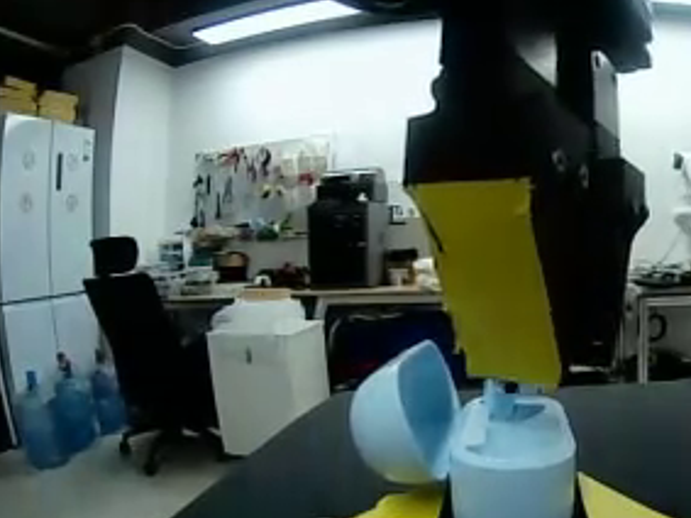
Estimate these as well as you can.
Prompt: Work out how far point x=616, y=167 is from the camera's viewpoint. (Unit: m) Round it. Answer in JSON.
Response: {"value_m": 0.10}

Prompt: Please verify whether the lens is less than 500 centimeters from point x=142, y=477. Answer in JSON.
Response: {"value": true}

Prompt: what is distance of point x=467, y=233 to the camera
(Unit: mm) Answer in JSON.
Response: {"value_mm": 84}

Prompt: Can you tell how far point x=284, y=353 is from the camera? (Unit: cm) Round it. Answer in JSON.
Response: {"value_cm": 219}

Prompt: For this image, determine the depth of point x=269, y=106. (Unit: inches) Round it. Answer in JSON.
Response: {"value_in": 141}

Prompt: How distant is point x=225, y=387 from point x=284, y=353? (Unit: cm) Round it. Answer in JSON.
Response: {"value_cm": 38}

